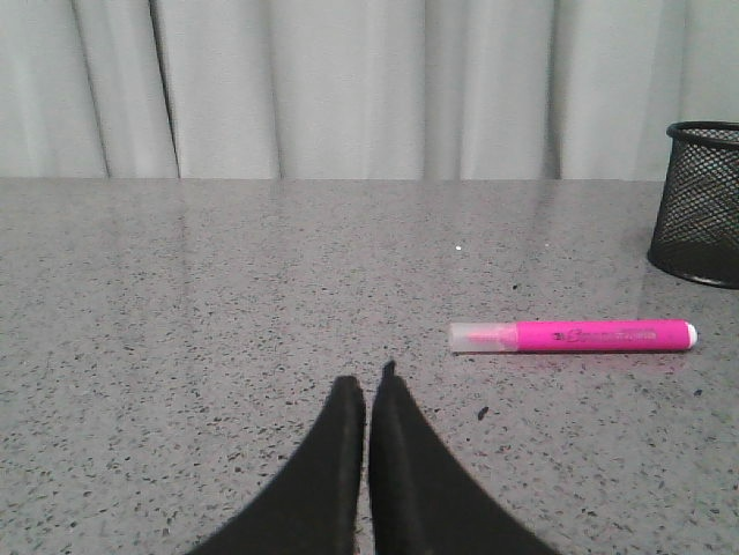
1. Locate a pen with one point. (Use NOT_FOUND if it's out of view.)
x=573, y=335
